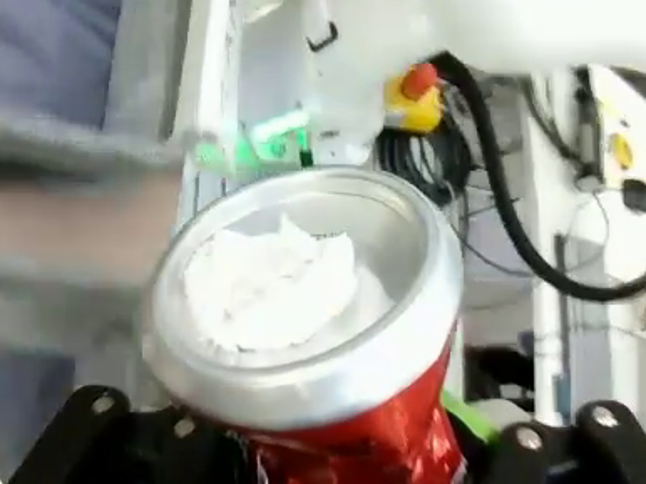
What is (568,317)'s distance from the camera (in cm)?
77.4

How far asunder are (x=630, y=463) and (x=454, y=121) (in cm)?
77.0

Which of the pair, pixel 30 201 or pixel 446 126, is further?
pixel 446 126

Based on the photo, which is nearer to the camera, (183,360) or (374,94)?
(183,360)

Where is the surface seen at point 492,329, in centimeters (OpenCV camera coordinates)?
(23.2, 12.0, 80.2)

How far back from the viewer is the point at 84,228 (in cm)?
36.1

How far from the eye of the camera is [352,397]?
0.08 m

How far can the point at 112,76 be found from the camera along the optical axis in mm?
379

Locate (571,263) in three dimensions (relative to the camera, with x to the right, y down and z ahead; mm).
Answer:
(347, 33, 801)

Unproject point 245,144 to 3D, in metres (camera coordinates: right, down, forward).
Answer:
(-0.079, -0.099, 0.611)

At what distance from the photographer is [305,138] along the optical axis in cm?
60.1

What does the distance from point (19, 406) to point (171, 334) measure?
11.29 inches

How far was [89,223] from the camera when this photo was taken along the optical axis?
363 mm

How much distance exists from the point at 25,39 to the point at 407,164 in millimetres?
511

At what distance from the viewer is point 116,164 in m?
0.29

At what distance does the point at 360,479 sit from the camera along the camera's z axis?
0.302 ft

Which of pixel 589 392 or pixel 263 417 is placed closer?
pixel 263 417

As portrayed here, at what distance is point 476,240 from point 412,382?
2.530ft

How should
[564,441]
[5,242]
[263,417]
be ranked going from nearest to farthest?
[263,417] < [564,441] < [5,242]

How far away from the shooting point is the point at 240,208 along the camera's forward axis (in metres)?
0.10

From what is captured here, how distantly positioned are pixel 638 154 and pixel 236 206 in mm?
1171

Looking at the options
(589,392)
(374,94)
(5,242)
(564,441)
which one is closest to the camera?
(564,441)

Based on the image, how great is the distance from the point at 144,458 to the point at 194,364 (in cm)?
3.7
